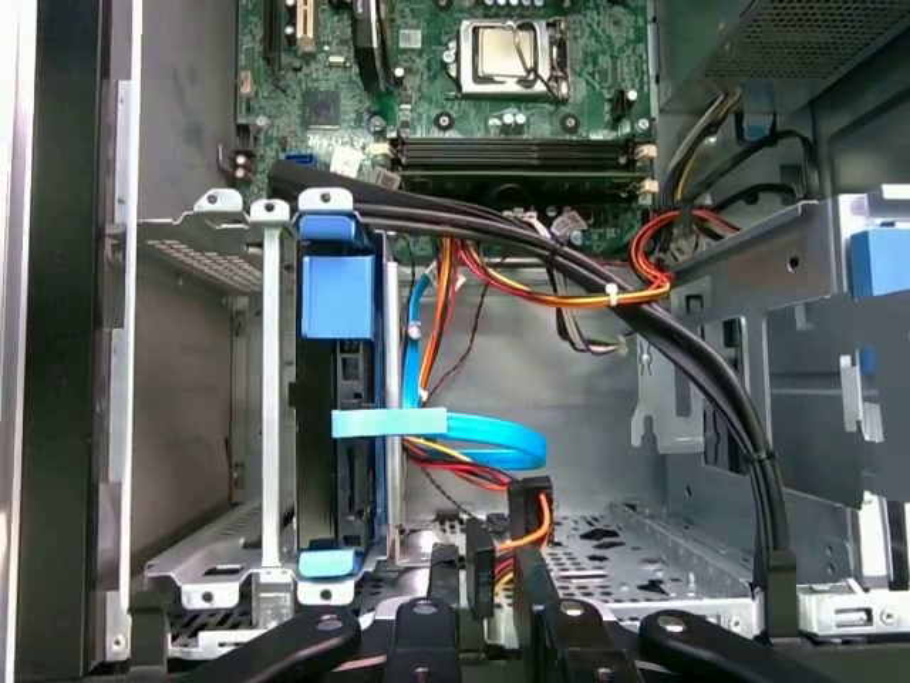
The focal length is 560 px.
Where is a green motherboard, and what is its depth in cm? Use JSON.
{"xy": [304, 103], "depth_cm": 32.5}
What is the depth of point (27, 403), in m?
0.156
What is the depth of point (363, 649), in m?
0.099
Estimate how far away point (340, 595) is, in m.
0.171
